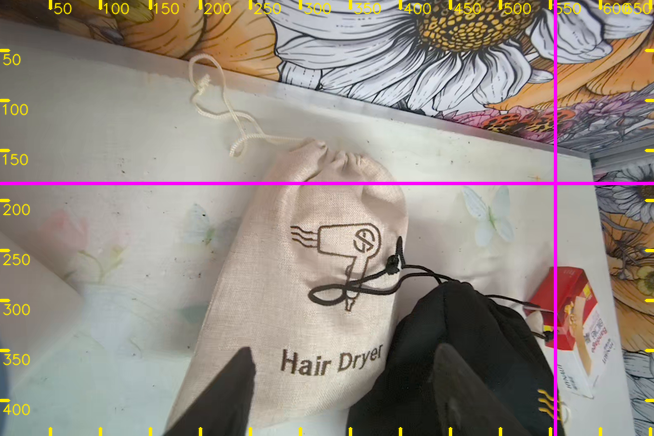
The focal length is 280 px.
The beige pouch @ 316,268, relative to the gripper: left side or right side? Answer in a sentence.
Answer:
Relative to my fingers, the beige pouch @ 316,268 is on my left.
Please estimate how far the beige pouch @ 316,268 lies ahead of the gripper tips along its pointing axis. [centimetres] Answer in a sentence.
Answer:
Along the gripper's pointing direction, the beige pouch @ 316,268 lies ahead of the fingertips by 9.6 cm.
